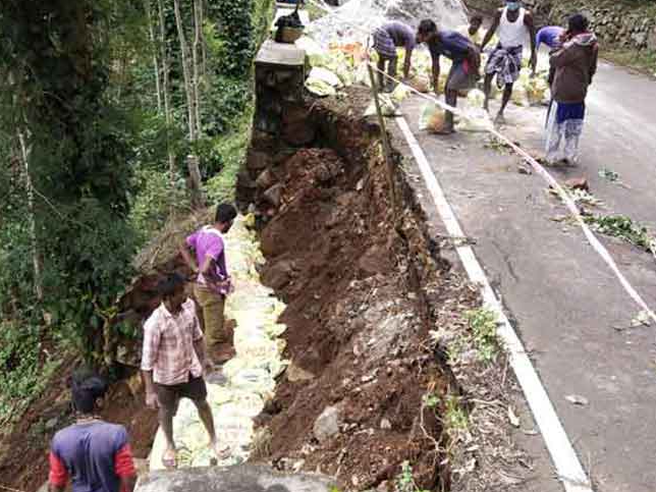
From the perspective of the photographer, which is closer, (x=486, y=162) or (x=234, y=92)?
(x=486, y=162)

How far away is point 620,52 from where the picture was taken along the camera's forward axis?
57.2 ft

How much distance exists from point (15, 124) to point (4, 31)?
1000 mm

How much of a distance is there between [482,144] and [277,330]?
3485 millimetres

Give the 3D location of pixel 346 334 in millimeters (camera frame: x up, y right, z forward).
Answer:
(-840, 180, 6188)

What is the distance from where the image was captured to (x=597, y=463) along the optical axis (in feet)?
11.3

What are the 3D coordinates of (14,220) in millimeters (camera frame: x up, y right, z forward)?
(309, -3816, 8120)

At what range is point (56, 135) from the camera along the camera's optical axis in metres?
7.66

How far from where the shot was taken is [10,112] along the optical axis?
743 centimetres

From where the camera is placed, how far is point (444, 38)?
27.9ft

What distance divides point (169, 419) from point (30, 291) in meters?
5.55

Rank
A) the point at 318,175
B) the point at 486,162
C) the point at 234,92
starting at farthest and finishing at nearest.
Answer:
the point at 234,92 > the point at 318,175 > the point at 486,162

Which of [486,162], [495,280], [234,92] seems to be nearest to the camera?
[495,280]

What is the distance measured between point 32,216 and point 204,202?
4.88 m

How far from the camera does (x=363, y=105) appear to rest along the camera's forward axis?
9759 millimetres

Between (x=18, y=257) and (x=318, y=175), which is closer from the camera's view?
(x=18, y=257)

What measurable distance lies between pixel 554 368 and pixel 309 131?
22.3 feet

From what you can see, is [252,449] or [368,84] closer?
[252,449]

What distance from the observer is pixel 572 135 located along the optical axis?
7861 mm

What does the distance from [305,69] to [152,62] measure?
26.2 ft

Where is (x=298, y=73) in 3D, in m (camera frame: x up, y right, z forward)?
(2.59, -0.43, 9.88)

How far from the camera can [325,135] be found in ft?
33.4

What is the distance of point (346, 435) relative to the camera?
459 cm
